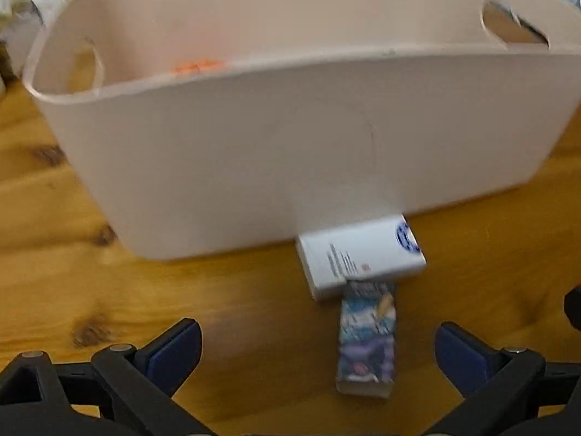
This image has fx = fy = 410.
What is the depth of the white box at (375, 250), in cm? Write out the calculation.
Real size ≈ 6.1 cm
Edges: (304, 268), (416, 240)
Apparent size = sqrt((416 - 304)^2 + (268 - 240)^2) = 115 px
Distance = focal length * real size / apparent size = 410 * 6.1 / 115 = 21.7 cm
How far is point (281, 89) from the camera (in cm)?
12.8
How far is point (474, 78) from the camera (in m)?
0.15
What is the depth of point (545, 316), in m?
0.20
